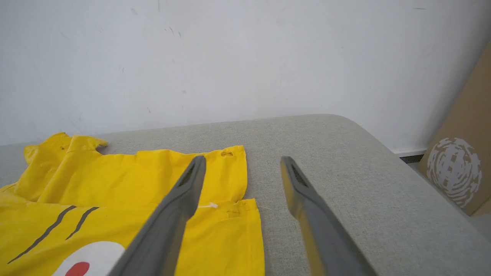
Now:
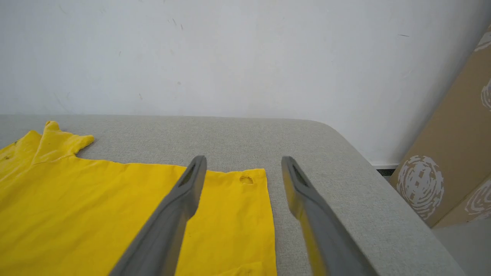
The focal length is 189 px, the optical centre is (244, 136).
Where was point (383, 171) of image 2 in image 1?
[409, 159]
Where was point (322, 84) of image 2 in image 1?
[333, 74]
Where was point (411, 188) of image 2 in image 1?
[443, 173]
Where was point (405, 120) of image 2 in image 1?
[429, 101]
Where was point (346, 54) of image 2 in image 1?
[356, 38]
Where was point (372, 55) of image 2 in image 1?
[386, 35]
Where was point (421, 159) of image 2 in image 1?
[452, 142]
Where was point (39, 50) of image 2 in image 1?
[47, 77]
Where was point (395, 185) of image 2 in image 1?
[425, 173]
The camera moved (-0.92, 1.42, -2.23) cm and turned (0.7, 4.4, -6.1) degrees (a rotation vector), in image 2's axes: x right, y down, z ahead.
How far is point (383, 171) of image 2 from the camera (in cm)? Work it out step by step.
Match in image 1: (409, 159)
Lens distortion: small
Without the rotation = (409, 159) rotated by (-0.7, -4.4, 6.1) degrees = (382, 176)
Disparity in y = 176 − 171 = 5 px, too small to triangulate
Depth by eye ≈ 84.9 cm
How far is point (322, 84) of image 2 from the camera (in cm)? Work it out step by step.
Match in image 1: (333, 74)
Lens distortion: small
Without the rotation = (333, 74) rotated by (-0.7, -4.4, 6.1) degrees = (321, 87)
Disparity in y = 87 − 84 = 3 px, too small to triangulate
Depth by eye ≈ 61.5 cm
